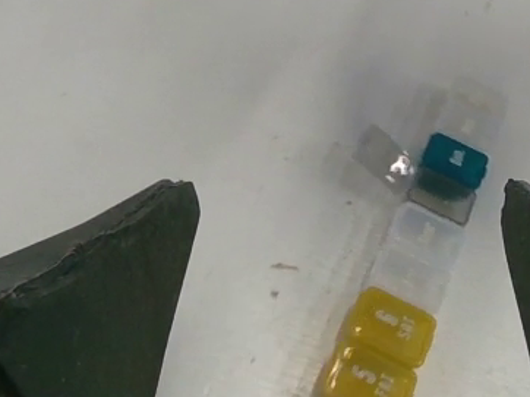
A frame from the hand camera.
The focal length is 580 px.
whats the distance gripper tips -> the small gold-capped amber vial at 362,383
Roughly is fine. Don't use digits.
Answer: sixteen centimetres
